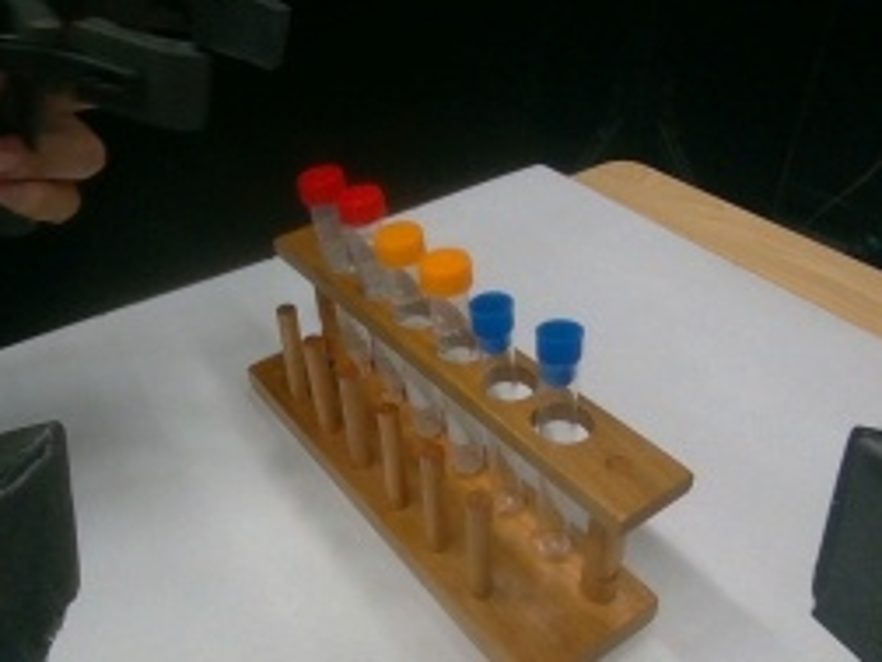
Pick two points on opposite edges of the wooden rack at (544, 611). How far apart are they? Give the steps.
Physical size ≈ 24.6 cm
Edge pixels: (301, 233), (640, 625)
Apparent size = sqrt((640 - 301)^2 + (625 - 233)^2) = 518 px
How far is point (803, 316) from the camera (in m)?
0.450
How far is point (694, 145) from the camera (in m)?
1.521
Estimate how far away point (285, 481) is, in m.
0.386
